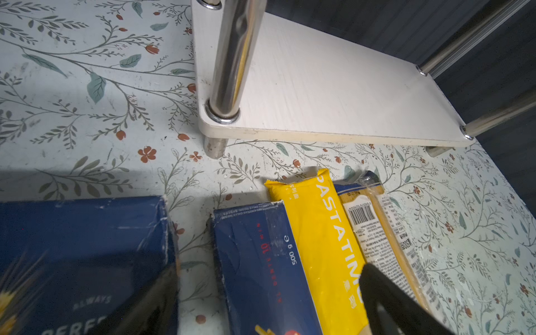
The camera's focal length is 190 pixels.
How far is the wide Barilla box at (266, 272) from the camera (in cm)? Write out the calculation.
Actual size: about 6.8 cm
Opposite edges: (221, 284), (301, 263)
Size in the image = sqrt((301 - 221)^2 + (284 - 263)^2) = 83 px
Distance from the camera = focal length * actual size / size in the image = 190 * 6.8 / 83 = 15.6 cm
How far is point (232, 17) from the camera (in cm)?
10.2
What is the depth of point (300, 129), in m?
0.193
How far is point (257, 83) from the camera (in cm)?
20.0
